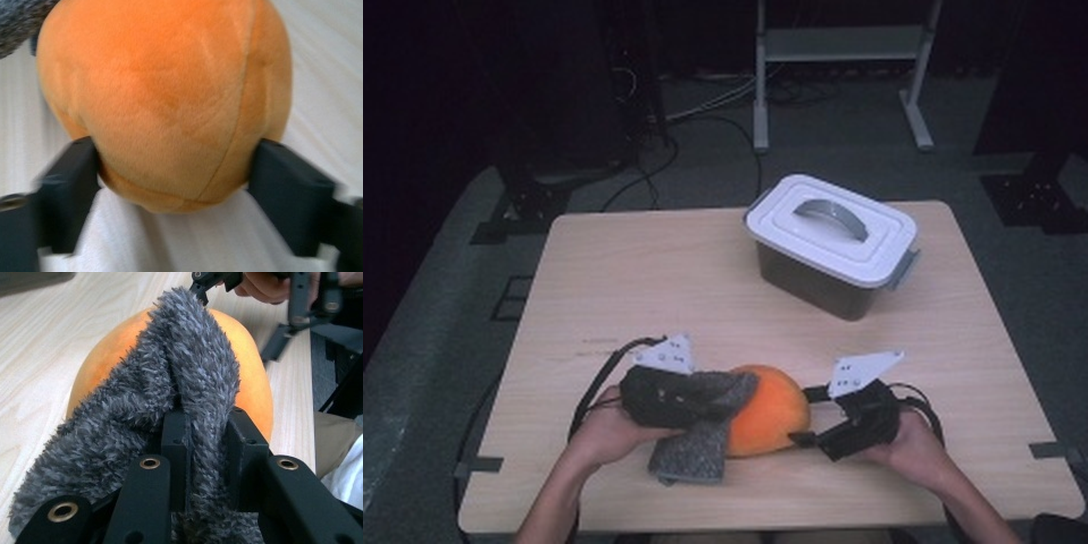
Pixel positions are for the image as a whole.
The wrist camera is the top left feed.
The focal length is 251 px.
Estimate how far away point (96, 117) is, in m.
0.089
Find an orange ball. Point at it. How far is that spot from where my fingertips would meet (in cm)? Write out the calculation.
Where the fingertips would meet: pixel (169, 148), depth ≈ 11.2 cm
Orange ball: pixel (164, 93), depth ≈ 7.5 cm
Forward = object depth − fingertip depth = 7.5 − 11.2 = -3.7 cm
Right of the fingertips ≈ -0.5 cm
Down from the fingertips ≈ -1.8 cm
Total distance = √(forward² + right² + down²) = √((-3.7)² + (-0.5)² + (-1.8)²) = 4.1 cm
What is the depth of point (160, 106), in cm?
7.3
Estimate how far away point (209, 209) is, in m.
0.145
